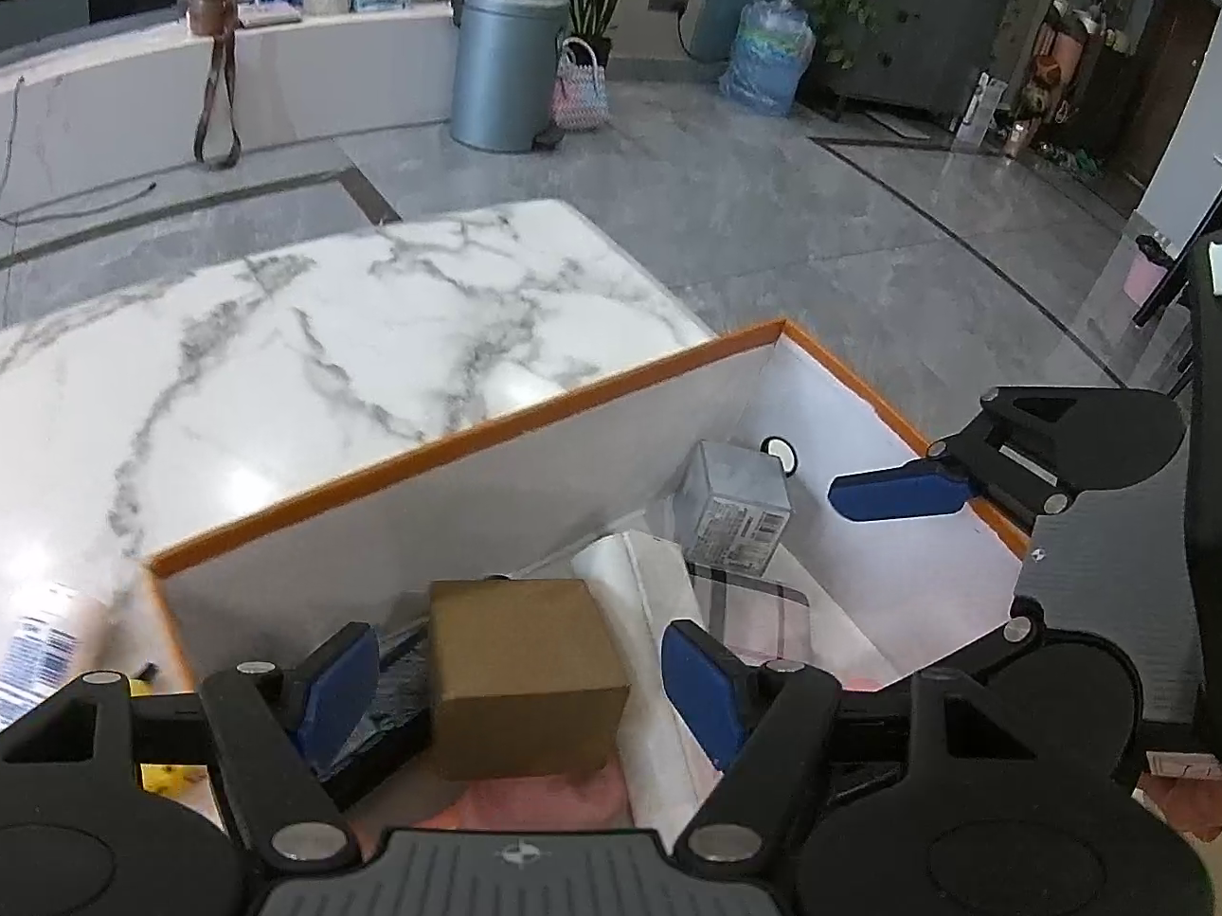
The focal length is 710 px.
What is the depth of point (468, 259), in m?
0.517
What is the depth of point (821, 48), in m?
2.131
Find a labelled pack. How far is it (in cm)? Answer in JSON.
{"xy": [32, 658], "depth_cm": 24.1}
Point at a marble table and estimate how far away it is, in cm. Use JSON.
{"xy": [233, 404], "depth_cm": 38.9}
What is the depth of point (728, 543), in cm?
32.8
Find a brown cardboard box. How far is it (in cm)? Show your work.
Pixel: (526, 679)
Edges: (430, 681), (628, 678)
Size in pixels = √((628 − 430)² + (681 − 678)²) = 198 px
Physical size ≈ 6.1 cm
Depth = focal length × physical size ÷ size in pixels = 710 × 6.1 ÷ 198 = 21.9 cm
